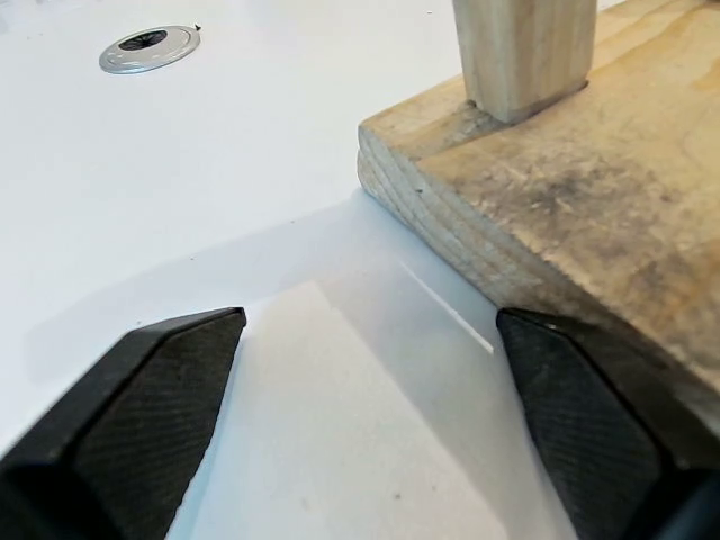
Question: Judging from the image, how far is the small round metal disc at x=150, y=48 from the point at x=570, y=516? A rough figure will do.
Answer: 295 mm

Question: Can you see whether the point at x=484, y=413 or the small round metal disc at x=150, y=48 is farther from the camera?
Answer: the small round metal disc at x=150, y=48

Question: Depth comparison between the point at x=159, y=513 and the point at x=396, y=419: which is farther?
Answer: the point at x=396, y=419

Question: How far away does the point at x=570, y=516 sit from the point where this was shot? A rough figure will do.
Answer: 64 mm

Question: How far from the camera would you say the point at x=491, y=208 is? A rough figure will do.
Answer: 85 mm

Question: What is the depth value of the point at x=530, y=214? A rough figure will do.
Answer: 83 mm

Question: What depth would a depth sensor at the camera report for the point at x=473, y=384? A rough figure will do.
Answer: 91 mm

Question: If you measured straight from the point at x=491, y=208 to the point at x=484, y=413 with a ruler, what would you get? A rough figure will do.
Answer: 52 mm

